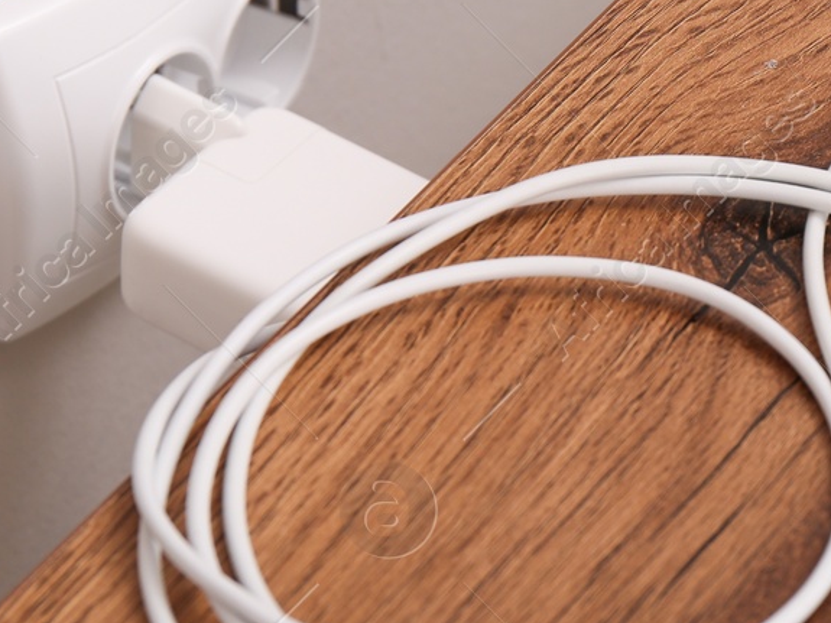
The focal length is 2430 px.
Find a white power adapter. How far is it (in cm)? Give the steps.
Position in the image: (239, 205)
Edges: (123, 249), (383, 156)
Apparent span = √((383 - 123)² + (249 - 156)²) = 276 px
Physical span ≈ 5.7 cm
Depth = focal length · physical span / apparent span = 2430 · 5.7 / 276 = 50.2 cm
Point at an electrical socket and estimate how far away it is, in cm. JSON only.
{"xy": [117, 33], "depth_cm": 52.2}
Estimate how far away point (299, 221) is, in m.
0.50
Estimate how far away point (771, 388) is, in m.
0.43
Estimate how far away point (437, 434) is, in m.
0.42
